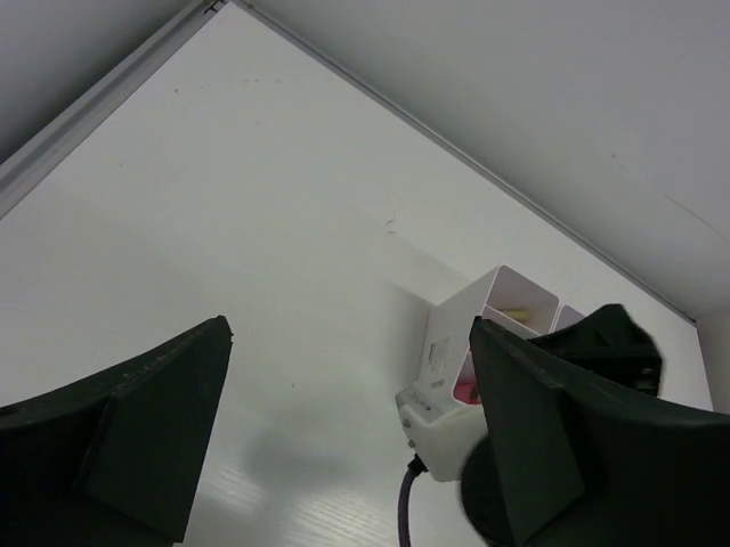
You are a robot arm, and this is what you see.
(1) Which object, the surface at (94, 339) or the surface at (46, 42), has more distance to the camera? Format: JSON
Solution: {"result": "surface at (46, 42)"}
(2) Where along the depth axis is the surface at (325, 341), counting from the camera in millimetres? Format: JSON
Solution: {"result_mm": 498}
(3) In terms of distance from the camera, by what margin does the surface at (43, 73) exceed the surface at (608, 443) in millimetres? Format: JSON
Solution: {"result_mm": 413}
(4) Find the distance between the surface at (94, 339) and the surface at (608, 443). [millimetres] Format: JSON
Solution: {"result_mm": 425}
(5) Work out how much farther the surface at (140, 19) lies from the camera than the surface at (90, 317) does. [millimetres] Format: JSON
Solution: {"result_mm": 204}
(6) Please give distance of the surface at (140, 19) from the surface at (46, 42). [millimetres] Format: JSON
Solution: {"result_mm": 167}
